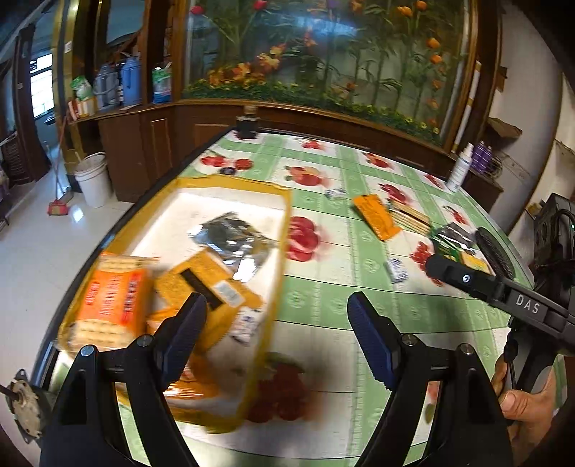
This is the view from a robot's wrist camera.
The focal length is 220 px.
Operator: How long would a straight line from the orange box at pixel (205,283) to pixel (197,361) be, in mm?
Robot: 79mm
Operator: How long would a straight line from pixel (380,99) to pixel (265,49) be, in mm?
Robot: 730mm
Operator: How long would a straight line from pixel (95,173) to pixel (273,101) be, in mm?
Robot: 1394mm
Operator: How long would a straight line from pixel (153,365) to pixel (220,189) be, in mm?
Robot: 289mm
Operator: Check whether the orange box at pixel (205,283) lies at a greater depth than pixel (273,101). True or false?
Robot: false
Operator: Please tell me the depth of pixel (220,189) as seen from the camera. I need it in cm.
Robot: 32.2cm
